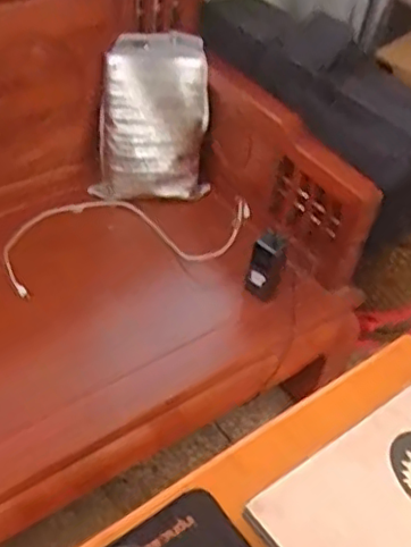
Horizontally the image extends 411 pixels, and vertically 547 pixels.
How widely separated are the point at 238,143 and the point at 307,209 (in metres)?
0.198

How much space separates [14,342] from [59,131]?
0.434m

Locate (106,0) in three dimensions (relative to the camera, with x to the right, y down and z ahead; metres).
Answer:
(-0.179, -0.491, 1.211)

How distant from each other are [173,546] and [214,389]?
0.620 metres

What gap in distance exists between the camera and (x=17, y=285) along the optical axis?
4.004 feet

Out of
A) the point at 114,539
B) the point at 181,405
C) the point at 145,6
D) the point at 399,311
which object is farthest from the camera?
the point at 399,311

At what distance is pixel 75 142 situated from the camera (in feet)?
4.443

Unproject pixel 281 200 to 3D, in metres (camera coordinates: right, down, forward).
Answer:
(0.149, -0.144, 1.327)

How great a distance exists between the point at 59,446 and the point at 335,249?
602mm

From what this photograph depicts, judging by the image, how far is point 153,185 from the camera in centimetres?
138.6

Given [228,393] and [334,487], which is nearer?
[334,487]

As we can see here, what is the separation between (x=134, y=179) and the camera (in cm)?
137.0

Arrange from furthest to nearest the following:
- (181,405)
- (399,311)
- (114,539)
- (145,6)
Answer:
(399,311) → (145,6) → (181,405) → (114,539)

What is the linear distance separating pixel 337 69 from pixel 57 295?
25.56 inches

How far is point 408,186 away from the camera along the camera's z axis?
3.840ft

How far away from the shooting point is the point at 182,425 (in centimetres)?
119.0

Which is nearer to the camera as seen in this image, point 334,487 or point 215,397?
point 334,487

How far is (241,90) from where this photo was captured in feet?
4.276

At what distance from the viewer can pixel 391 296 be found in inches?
62.60

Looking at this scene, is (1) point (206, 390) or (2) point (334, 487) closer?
(2) point (334, 487)

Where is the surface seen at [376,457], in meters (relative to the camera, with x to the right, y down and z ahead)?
(0.160, 0.173, 0.618)

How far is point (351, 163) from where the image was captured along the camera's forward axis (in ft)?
3.964

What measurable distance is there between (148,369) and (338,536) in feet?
2.004
